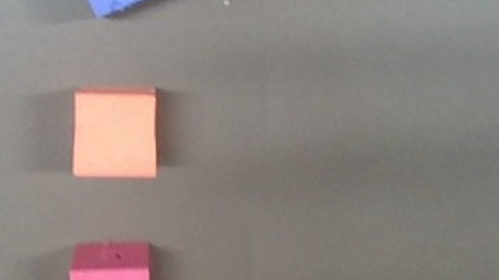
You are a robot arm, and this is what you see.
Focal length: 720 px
To bring the orange block near (x=114, y=117) over to the pinkish-red cube near (x=110, y=271), does the robot need to move it down or up in the image? down
Given a 4 centimeters finger opening, is the orange block near (x=114, y=117) too wide? yes
Should the orange block near (x=114, y=117) be moved right or left so that it lands in the horizontal middle of the photo? right
